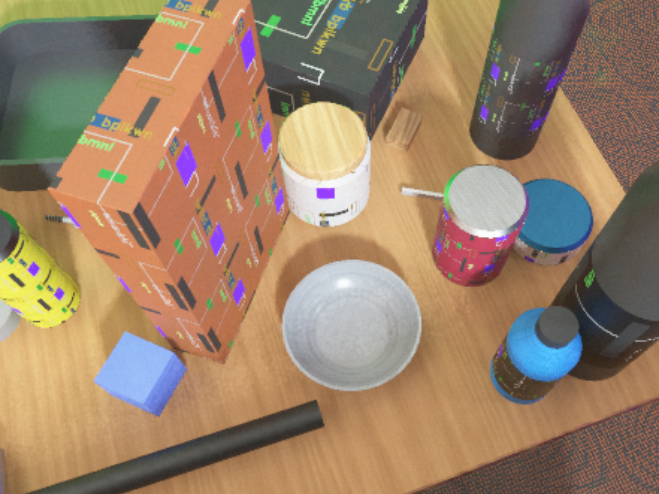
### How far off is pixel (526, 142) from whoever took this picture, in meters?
0.680 m.

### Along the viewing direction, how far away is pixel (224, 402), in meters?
0.598 m.

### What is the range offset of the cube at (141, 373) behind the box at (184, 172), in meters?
0.147 m.

